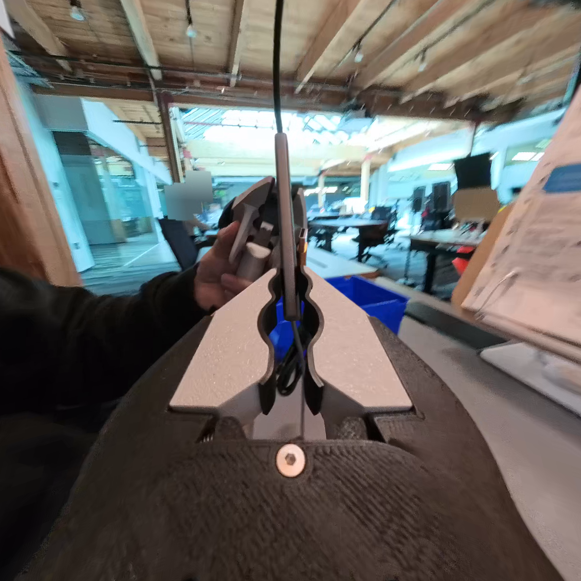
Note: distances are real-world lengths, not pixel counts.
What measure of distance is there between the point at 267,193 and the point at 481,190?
2.096m

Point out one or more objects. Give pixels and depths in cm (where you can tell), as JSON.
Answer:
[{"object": "slim grey adapter", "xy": [286, 238], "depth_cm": 13.9}, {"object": "black cable", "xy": [277, 64]}, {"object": "paper-covered document stand", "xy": [528, 267], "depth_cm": 38.6}, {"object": "table", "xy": [502, 439], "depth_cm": 31.0}, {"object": "blue bin", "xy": [363, 297], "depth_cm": 65.1}]

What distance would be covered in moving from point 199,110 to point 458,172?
5.262 m

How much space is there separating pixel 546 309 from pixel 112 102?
247.01 inches

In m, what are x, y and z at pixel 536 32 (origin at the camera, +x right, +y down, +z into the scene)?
(3.828, -4.011, 3.790)

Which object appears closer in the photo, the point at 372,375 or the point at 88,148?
the point at 372,375

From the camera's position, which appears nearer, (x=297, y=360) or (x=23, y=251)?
(x=297, y=360)

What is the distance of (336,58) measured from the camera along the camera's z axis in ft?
13.800

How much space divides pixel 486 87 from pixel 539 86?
1.022 meters

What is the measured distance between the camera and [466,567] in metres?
0.038

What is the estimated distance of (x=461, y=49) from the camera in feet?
13.509

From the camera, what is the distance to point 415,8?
323.0 centimetres

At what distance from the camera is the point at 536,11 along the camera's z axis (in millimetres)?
3207

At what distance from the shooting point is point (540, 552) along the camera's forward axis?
42 mm

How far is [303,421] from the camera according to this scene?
349mm

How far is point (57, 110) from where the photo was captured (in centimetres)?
396.2

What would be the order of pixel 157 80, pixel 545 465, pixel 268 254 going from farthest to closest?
pixel 157 80 > pixel 545 465 > pixel 268 254

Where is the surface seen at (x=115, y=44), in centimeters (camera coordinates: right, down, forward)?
(-258.0, -362.8, 359.2)
